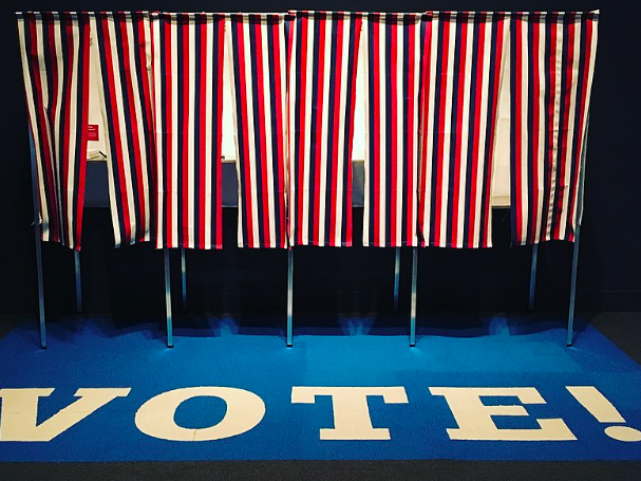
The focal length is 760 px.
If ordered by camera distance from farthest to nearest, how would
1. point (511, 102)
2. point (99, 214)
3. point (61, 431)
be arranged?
point (99, 214)
point (511, 102)
point (61, 431)

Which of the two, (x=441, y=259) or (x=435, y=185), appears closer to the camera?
(x=435, y=185)

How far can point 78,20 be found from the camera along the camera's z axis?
13.4ft

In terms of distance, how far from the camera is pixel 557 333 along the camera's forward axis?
4809 mm

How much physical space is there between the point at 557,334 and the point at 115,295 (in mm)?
2931

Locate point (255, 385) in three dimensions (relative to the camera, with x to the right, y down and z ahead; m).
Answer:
(-0.34, 0.76, 3.95)

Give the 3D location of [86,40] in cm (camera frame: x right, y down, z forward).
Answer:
(-127, -108, 411)

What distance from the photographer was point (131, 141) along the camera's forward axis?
4.25 m

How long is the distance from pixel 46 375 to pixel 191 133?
154 cm

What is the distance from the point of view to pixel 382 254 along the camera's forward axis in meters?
5.15

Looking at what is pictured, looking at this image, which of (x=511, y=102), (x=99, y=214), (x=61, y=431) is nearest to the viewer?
(x=61, y=431)

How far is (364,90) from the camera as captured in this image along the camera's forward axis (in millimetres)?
4230

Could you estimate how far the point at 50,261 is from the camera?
5.14 meters

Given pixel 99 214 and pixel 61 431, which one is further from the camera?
pixel 99 214

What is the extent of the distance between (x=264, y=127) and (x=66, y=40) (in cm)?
117

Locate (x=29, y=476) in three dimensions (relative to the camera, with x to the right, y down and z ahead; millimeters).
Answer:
(-1171, 946, 3042)

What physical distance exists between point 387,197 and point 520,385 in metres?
1.27

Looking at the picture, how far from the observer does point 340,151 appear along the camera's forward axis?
14.1 feet

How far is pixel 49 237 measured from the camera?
4406 mm

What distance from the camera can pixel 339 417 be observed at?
11.7 ft

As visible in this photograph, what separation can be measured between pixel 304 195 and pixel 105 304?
1.75m

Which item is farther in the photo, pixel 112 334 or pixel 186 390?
pixel 112 334

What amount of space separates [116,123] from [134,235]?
64 centimetres
